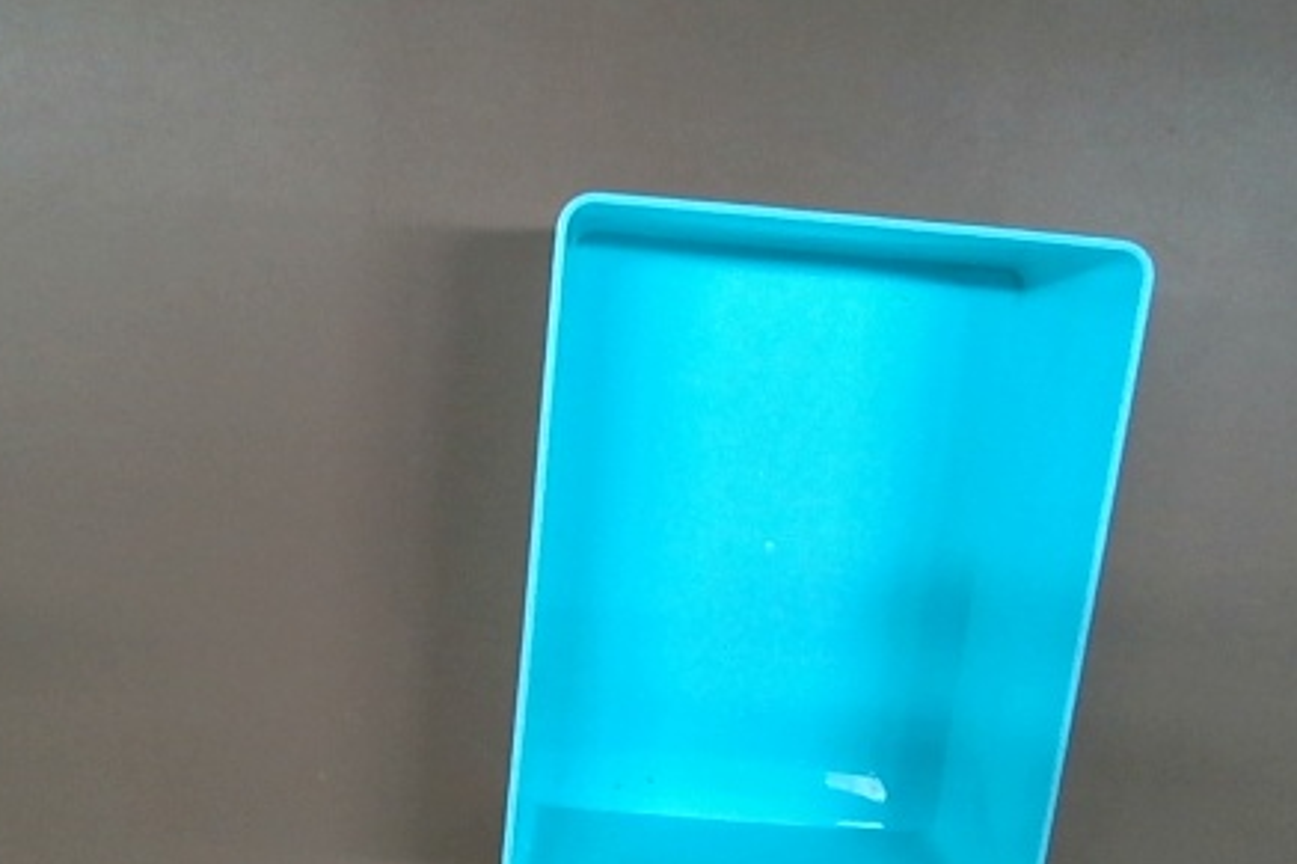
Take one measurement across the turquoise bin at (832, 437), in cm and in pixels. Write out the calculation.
Actual size ≈ 25.8 cm
Edge pixels: (531, 556), (1090, 604)
Apparent size = sqrt((1090 - 531)^2 + (604 - 556)^2) = 561 px
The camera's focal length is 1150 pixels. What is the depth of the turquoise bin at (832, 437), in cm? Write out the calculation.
Depth = focal length * actual size / apparent size = 1150 * 25.8 / 561 = 52.9 cm
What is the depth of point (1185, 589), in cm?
58.8
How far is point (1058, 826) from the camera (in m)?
0.614
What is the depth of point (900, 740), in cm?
60.3
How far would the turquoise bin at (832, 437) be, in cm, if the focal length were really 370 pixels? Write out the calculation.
Depth = focal length * actual size / apparent size = 370 * 25.8 / 561 = 17.0 cm
